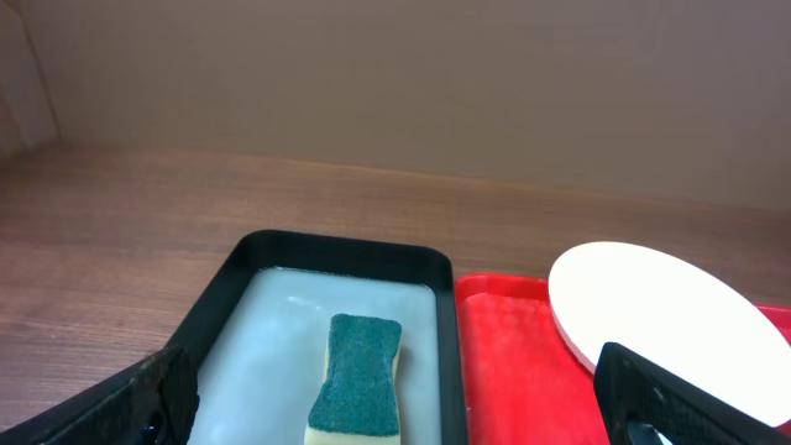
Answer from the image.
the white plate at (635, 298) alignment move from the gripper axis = 22.6 centimeters right, 15.7 centimeters down
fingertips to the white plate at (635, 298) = 36.4 centimeters
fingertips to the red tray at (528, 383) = 24.2 centimeters
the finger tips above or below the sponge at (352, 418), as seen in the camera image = above
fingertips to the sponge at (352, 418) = 15.9 centimeters
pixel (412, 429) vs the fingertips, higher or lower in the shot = lower
